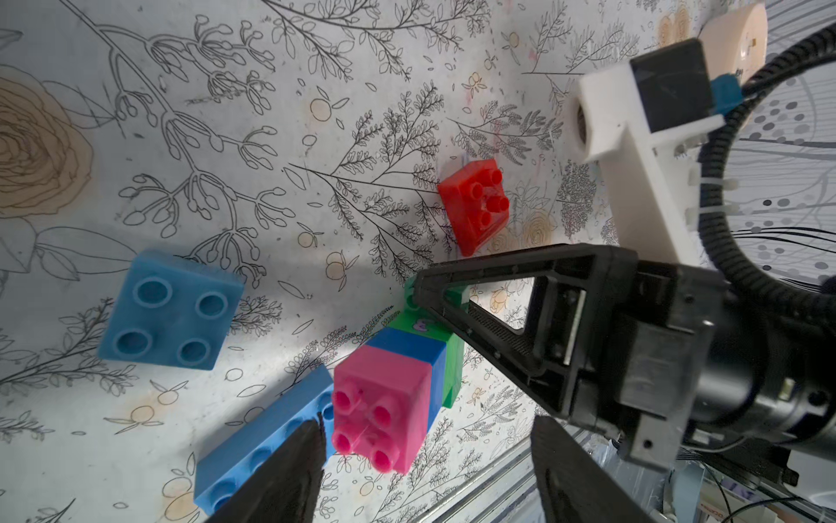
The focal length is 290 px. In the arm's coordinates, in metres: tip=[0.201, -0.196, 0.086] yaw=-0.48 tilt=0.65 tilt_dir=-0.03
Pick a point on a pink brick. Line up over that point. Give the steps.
Pink brick: pixel (382, 408)
Going straight down, the gripper lands at: (412, 417)
Offset right in the image ≈ -0.008 m
Offset up in the image ≈ 0.002 m
Image right, in the arm's axes = (cos(yaw), sin(yaw)) = (cos(-0.48), sin(-0.48)) = (0.887, -0.462)
Image up, in the arm's axes = (-sin(yaw), cos(yaw)) = (0.462, 0.887)
Move = offset right · image right + offset up · image up = -0.008 · (0.887, -0.462) + 0.002 · (0.462, 0.887) = (-0.006, 0.005) m
Target = tip + move = (0.201, -0.196) + (-0.006, 0.005) = (0.195, -0.191) m
Distance to move = √((-0.006)² + 0.005²) = 0.008 m
Lined up before the move (within 0.02 m)? 0.008 < 0.02, so yes
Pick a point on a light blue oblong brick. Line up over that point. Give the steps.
Light blue oblong brick: pixel (266, 443)
Going straight down, the gripper lands at: (412, 417)
Offset right in the image ≈ -0.041 m
Offset up in the image ≈ -0.027 m
Image right, in the arm's axes = (cos(yaw), sin(yaw)) = (cos(-0.48), sin(-0.48)) = (0.887, -0.462)
Image up, in the arm's axes = (-sin(yaw), cos(yaw)) = (0.462, 0.887)
Move = offset right · image right + offset up · image up = -0.041 · (0.887, -0.462) + (-0.027) · (0.462, 0.887) = (-0.049, -0.005) m
Target = tip + move = (0.201, -0.196) + (-0.049, -0.005) = (0.152, -0.201) m
Distance to move = √((-0.049)² + (-0.005)²) = 0.049 m
Lined up before the move (within 0.02 m)? 0.049 ≥ 0.02, so no
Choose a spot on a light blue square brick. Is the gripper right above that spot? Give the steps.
Light blue square brick: pixel (170, 312)
Going straight down, the gripper lands at: (412, 417)
Offset right in the image ≈ -0.064 m
Offset up in the image ≈ 0.033 m
Image right, in the arm's axes = (cos(yaw), sin(yaw)) = (cos(-0.48), sin(-0.48)) = (0.887, -0.462)
Image up, in the arm's axes = (-sin(yaw), cos(yaw)) = (0.462, 0.887)
Move = offset right · image right + offset up · image up = -0.064 · (0.887, -0.462) + 0.033 · (0.462, 0.887) = (-0.042, 0.059) m
Target = tip + move = (0.201, -0.196) + (-0.042, 0.059) = (0.159, -0.137) m
Distance to move = √((-0.042)² + 0.059²) = 0.072 m
Lined up (within 0.02 m)? 0.072 ≥ 0.02, so no
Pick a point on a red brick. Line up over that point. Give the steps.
Red brick: pixel (475, 203)
Going straight down, the gripper lands at: (412, 417)
Offset right in the image ≈ 0.075 m
Offset up in the image ≈ 0.066 m
Image right, in the arm's axes = (cos(yaw), sin(yaw)) = (cos(-0.48), sin(-0.48)) = (0.887, -0.462)
Image up, in the arm's axes = (-sin(yaw), cos(yaw)) = (0.462, 0.887)
Move = offset right · image right + offset up · image up = 0.075 · (0.887, -0.462) + 0.066 · (0.462, 0.887) = (0.097, 0.024) m
Target = tip + move = (0.201, -0.196) + (0.097, 0.024) = (0.298, -0.172) m
Distance to move = √(0.097² + 0.024²) = 0.100 m
Lined up before the move (within 0.02 m)? 0.100 ≥ 0.02, so no
